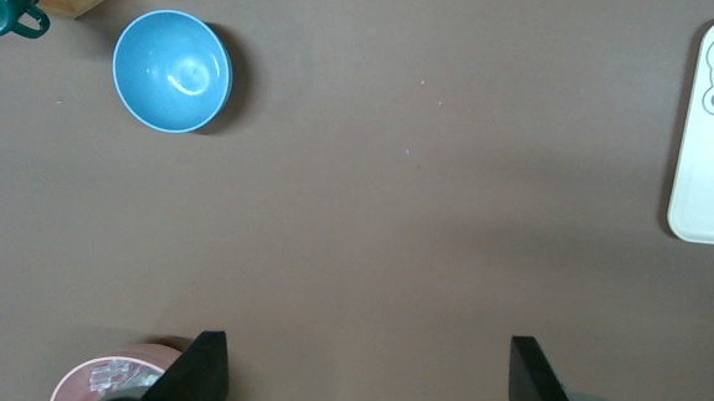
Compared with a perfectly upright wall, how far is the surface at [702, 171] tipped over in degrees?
~90°
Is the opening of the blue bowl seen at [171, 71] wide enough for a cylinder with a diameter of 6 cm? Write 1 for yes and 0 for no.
1
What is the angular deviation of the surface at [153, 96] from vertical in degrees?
~54°
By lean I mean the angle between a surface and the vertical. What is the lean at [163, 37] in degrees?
~48°
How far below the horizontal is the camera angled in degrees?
~75°
